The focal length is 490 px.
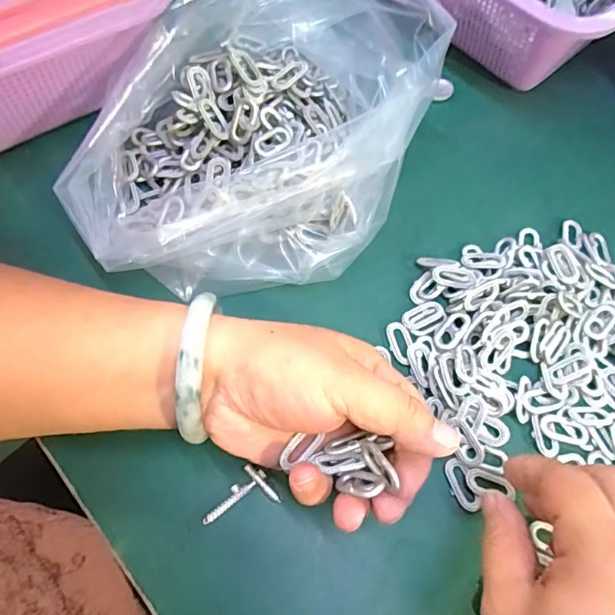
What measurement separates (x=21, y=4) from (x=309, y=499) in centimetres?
27.8

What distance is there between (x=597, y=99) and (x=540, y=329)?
21.9cm

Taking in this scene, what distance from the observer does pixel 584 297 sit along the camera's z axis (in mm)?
306

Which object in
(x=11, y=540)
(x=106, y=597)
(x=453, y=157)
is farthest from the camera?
(x=453, y=157)

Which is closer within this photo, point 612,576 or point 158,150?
point 612,576

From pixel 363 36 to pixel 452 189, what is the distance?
0.398 ft

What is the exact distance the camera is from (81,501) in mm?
247

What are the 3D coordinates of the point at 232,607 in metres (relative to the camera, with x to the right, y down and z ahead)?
(-0.035, 0.142, 0.233)

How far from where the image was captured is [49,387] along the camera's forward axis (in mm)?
212

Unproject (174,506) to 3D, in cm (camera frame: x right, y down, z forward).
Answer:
(-6.7, 10.0, 24.7)

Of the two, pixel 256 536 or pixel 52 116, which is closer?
pixel 256 536

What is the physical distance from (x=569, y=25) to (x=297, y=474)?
0.324 metres

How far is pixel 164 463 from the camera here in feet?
0.835

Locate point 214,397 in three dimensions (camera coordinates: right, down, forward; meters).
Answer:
(-0.039, 0.038, 0.208)

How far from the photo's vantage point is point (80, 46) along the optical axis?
27.4 cm

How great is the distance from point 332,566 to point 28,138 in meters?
0.322

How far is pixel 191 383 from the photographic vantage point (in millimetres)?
200

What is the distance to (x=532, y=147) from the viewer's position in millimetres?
369

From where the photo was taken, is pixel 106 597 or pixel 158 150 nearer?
pixel 106 597

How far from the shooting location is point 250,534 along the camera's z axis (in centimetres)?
24.6

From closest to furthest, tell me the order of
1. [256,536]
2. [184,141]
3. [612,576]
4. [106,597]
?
[612,576]
[106,597]
[256,536]
[184,141]

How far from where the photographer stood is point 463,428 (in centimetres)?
27.0

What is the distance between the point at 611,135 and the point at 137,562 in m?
0.428
